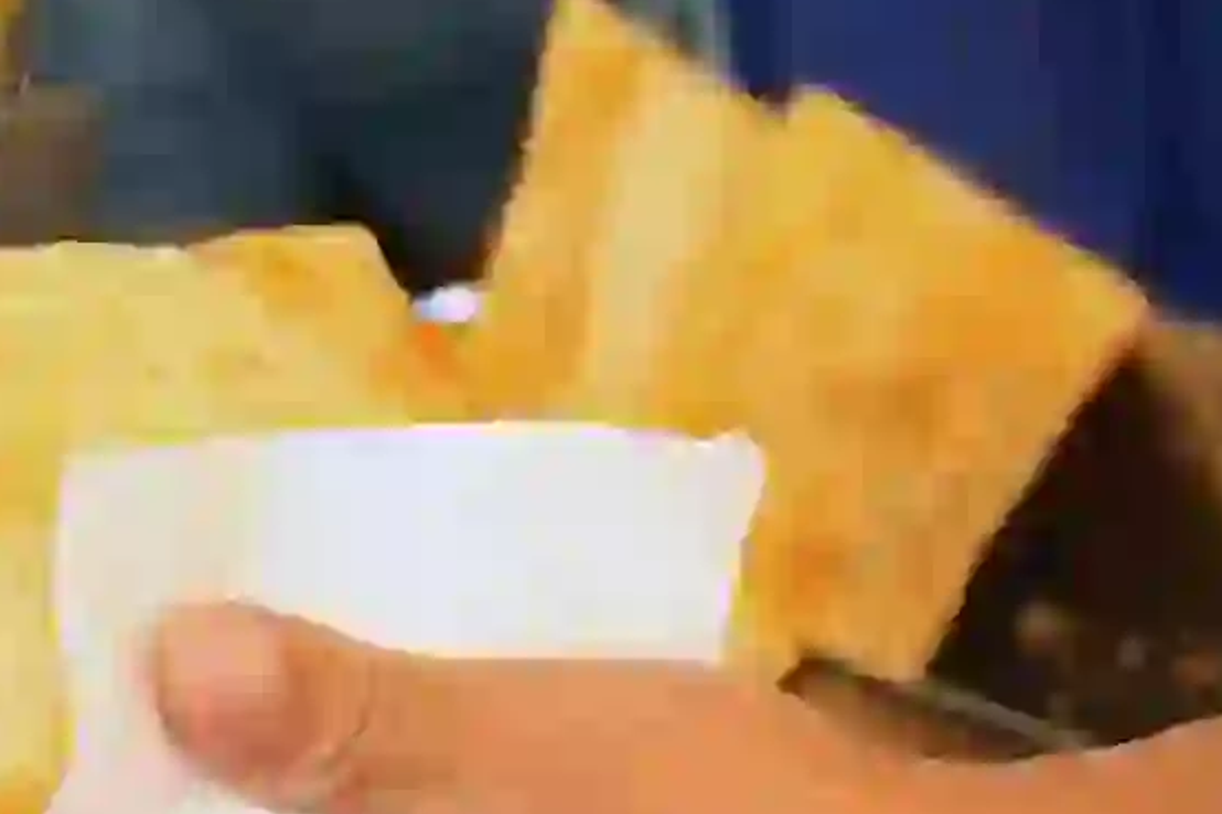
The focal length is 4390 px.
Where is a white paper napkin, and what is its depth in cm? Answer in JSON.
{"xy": [365, 581], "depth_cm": 69.3}
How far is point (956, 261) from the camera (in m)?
0.889
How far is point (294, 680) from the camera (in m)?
0.640
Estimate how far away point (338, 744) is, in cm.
64.6
